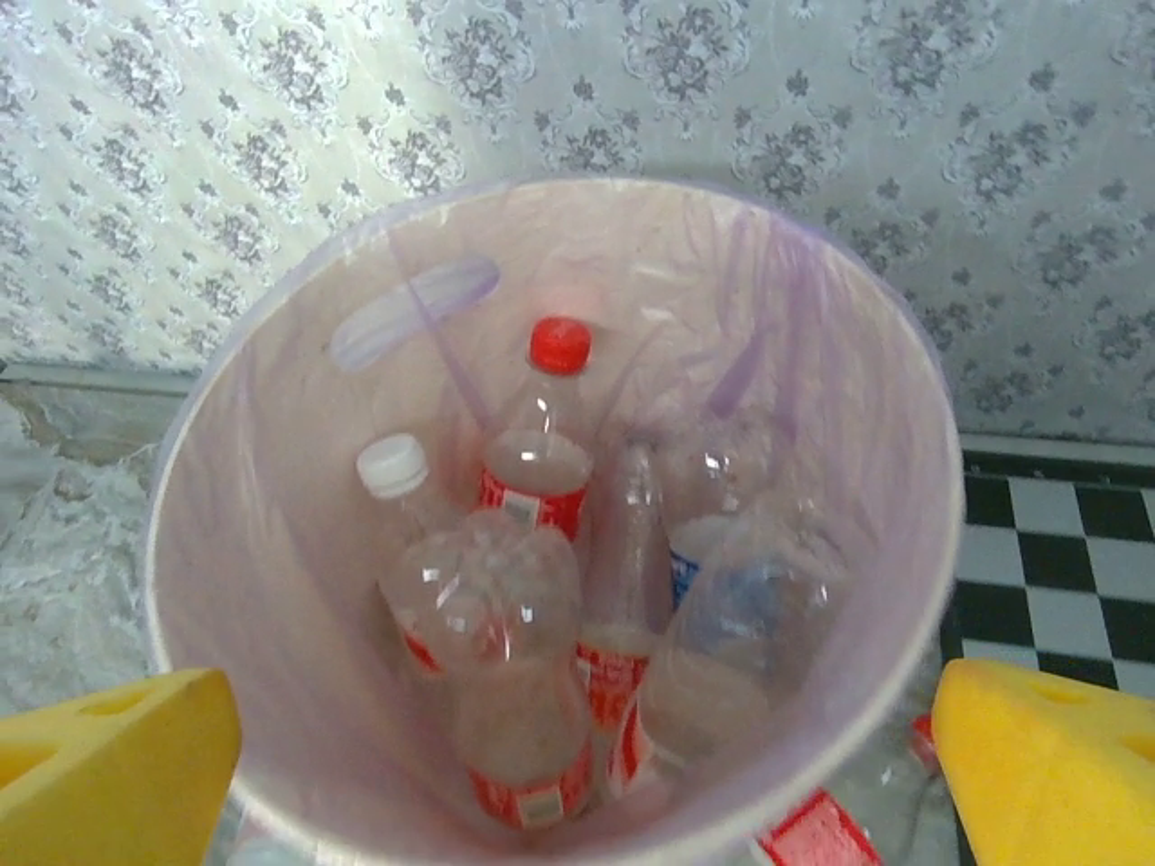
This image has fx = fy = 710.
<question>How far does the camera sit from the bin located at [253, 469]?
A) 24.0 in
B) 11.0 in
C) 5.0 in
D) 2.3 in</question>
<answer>B</answer>
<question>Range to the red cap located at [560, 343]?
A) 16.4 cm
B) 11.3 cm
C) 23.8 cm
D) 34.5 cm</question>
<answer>D</answer>
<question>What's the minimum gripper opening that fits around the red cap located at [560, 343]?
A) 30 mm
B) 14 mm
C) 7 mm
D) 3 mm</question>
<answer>A</answer>
